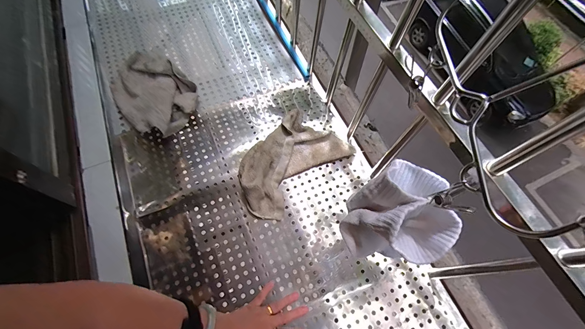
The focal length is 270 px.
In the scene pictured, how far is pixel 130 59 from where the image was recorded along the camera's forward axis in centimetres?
73.5

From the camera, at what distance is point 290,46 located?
79.0 cm

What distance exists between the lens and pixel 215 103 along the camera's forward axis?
0.703m

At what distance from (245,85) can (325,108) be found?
0.227m

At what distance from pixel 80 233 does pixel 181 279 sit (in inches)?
9.98

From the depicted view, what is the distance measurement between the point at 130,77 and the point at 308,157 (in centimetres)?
50.9

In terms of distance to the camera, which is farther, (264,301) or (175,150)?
(175,150)

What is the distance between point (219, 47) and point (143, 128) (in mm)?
353

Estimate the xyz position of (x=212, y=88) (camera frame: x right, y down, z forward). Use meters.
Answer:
(-0.215, -0.204, 0.721)

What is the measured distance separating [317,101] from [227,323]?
0.537 meters

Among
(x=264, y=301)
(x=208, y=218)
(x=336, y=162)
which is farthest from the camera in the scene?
(x=336, y=162)

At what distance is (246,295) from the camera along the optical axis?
514 mm

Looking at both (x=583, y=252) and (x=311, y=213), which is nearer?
(x=583, y=252)

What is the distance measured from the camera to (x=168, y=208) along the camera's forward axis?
1.880ft

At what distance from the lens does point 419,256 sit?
258 mm

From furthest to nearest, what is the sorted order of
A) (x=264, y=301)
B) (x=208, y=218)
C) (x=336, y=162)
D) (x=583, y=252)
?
1. (x=336, y=162)
2. (x=208, y=218)
3. (x=264, y=301)
4. (x=583, y=252)

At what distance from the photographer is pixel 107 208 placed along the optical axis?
555mm

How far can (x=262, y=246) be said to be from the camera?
0.557 metres

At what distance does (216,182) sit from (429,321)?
1.664ft

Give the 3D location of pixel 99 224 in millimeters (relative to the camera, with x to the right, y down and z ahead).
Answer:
(-389, 121, 540)

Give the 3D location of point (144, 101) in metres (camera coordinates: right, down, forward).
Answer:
(-0.354, -0.152, 0.639)

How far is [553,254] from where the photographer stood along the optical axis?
0.305 meters

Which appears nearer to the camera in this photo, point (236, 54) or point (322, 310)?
point (322, 310)
